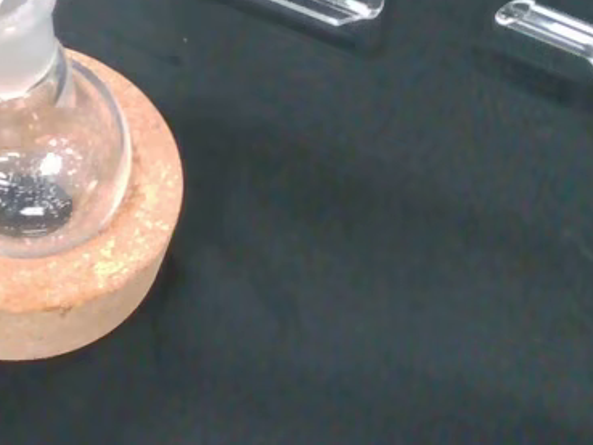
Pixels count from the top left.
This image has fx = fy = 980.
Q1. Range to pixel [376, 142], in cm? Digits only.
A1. 31.4

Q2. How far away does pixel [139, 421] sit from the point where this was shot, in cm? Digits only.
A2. 24.2

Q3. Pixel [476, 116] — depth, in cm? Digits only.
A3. 33.4

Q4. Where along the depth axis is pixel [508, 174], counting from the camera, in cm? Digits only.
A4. 32.5

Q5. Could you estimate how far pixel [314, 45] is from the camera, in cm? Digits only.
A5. 32.6

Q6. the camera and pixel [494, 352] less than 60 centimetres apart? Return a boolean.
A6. true

